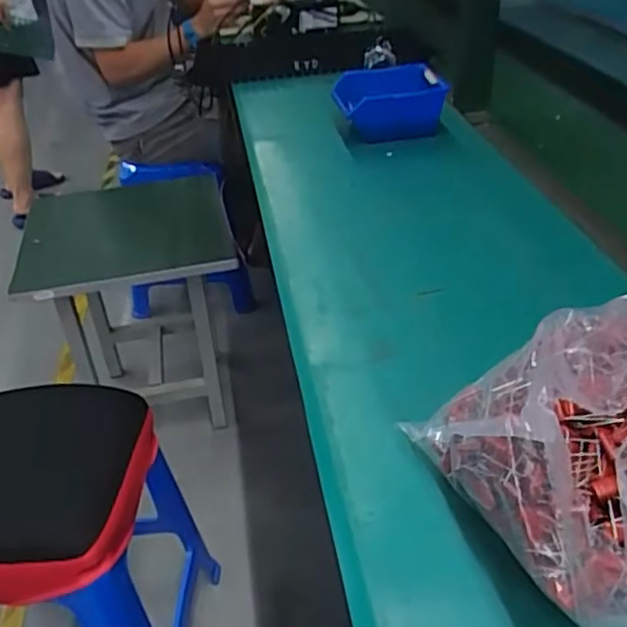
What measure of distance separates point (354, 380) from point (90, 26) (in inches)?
47.56

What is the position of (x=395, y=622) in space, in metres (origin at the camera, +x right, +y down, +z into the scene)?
(0.043, 0.162, 0.349)

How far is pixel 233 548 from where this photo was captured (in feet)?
4.119

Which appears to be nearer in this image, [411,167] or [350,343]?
[350,343]

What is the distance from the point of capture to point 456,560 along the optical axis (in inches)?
14.85

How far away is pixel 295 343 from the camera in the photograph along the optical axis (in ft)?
1.755

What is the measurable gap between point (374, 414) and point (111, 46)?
3.986ft

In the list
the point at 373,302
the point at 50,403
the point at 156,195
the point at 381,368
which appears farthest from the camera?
the point at 156,195

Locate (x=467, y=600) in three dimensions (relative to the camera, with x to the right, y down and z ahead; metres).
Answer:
(0.083, 0.153, 0.357)

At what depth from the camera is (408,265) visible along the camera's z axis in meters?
0.637

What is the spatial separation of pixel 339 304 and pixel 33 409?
560 mm

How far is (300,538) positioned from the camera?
4.041 feet

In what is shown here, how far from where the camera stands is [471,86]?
926 millimetres

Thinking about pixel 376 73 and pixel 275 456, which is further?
pixel 275 456

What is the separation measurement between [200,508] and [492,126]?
91.0cm

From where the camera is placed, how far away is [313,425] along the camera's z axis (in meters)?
0.463

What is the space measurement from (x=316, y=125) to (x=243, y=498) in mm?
787

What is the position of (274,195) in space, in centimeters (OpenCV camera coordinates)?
(-4.6, -13.8, 78.1)

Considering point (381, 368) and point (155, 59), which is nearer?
point (381, 368)

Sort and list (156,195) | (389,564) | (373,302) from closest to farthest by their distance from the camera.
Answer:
(389,564)
(373,302)
(156,195)

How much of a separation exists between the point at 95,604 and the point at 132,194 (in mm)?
848

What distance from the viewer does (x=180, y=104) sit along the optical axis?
5.046 feet

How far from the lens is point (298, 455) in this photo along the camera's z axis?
1421 millimetres
